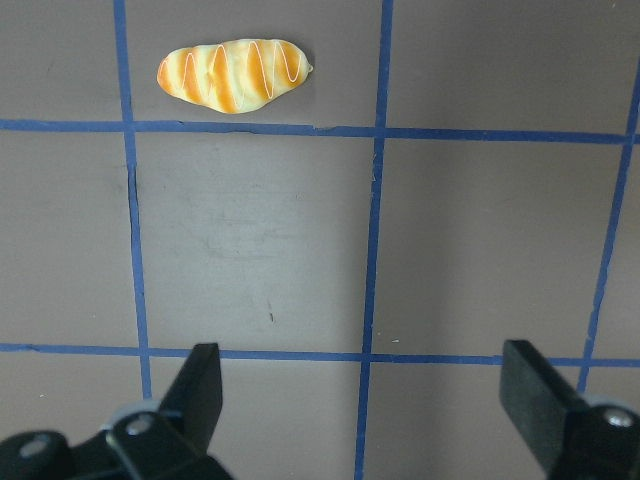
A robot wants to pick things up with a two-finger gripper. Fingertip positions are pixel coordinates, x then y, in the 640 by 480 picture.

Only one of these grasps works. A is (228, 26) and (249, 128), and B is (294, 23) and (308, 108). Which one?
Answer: A

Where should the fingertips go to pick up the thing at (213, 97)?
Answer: [[228, 31], [243, 125]]

